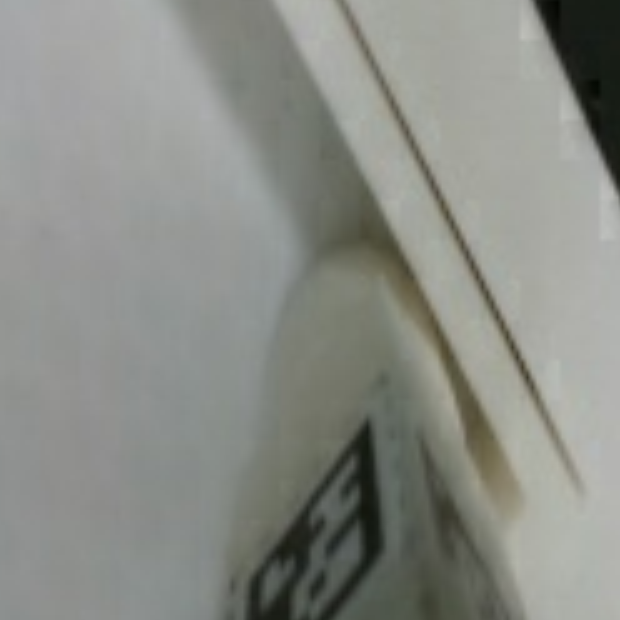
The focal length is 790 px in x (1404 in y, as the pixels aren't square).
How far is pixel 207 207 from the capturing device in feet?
0.471

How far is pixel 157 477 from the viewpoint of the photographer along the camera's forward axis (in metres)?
0.152

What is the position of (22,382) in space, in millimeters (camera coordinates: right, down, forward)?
(-52, 8, 149)

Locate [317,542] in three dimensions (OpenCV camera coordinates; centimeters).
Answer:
(0.1, 1.5, 9.0)

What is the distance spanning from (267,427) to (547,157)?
4.9 centimetres

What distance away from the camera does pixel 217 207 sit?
14.4 centimetres

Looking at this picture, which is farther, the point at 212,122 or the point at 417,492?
the point at 212,122

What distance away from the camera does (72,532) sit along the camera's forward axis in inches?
6.06

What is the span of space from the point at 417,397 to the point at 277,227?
0.167 ft

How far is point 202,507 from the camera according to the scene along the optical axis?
15.4 cm

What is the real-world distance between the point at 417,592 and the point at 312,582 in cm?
2.0

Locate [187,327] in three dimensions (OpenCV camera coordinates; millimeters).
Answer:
(-22, 2, 148)

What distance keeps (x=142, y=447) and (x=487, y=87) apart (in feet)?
0.250

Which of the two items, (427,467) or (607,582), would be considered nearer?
(427,467)

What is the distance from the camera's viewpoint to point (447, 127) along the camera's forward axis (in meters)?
0.114

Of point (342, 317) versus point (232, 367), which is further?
point (232, 367)

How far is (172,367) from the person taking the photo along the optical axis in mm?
149

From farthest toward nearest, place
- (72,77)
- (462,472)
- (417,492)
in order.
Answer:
1. (72,77)
2. (462,472)
3. (417,492)

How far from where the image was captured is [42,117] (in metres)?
0.140

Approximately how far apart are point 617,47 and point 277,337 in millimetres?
69

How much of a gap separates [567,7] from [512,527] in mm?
54

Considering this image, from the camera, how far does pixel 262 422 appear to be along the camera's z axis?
13.2 centimetres

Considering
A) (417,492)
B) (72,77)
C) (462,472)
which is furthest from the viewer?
(72,77)
